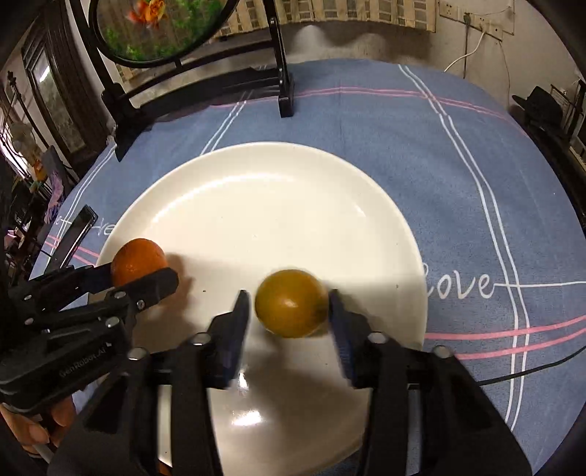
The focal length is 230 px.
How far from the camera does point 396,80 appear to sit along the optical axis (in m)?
0.28

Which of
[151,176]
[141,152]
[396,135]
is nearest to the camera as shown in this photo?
[396,135]

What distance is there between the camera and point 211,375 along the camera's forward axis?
61 millimetres

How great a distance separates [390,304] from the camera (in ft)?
0.38

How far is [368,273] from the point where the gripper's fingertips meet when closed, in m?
0.05

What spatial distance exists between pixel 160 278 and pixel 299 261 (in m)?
0.09

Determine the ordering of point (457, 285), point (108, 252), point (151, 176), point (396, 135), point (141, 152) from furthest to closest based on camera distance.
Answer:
point (141, 152)
point (151, 176)
point (396, 135)
point (108, 252)
point (457, 285)

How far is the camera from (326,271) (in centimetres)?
14.4

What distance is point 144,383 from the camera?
0.05 metres

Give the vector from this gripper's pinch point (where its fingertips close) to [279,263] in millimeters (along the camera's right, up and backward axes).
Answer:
(-8, 20, -25)

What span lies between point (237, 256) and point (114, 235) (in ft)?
0.42

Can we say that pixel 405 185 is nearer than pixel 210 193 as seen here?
Yes

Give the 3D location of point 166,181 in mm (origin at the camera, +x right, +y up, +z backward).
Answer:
(-119, 56, -190)

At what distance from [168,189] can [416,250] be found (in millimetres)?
211

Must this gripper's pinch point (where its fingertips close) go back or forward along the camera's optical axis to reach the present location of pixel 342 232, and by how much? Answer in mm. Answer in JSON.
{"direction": "forward", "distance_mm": 23}

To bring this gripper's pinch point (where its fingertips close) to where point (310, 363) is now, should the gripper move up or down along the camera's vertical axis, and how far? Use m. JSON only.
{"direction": "down", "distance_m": 0.036}

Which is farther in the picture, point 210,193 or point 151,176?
point 151,176

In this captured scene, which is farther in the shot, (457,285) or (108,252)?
(108,252)

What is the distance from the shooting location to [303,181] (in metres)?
0.17

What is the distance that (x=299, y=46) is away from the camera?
26.56 inches

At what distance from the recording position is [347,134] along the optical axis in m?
0.22

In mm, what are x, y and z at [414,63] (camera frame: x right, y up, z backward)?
(515, 729, -613)

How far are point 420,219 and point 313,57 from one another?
929 mm

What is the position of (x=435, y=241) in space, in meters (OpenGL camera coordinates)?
(0.108, -0.002, -0.143)

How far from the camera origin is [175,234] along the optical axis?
0.611ft

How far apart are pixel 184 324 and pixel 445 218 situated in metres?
0.22

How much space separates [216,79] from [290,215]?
0.993 ft
